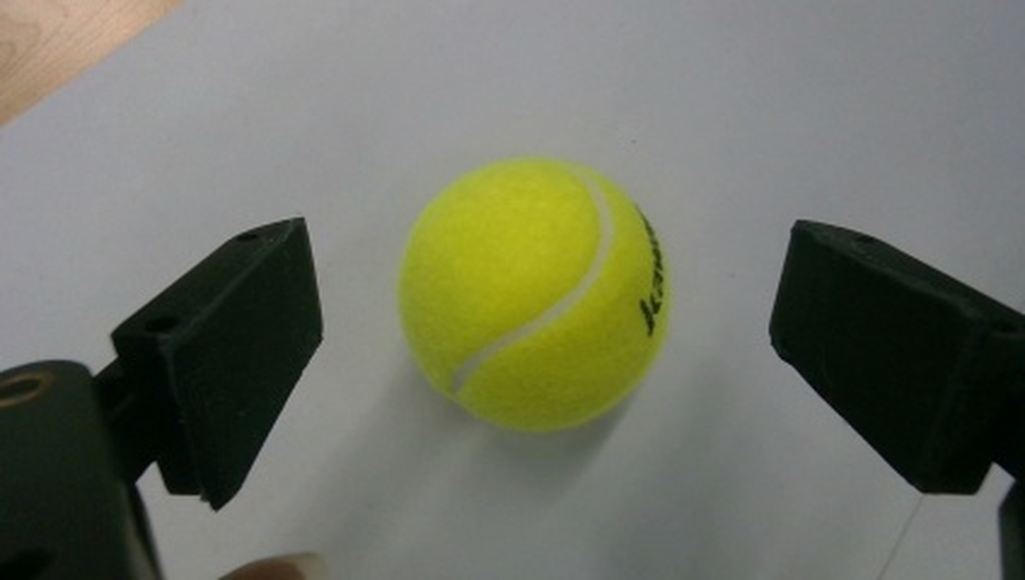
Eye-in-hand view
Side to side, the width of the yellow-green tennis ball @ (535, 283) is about 5.9 centimetres.
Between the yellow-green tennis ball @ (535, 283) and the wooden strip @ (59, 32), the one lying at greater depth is the wooden strip.
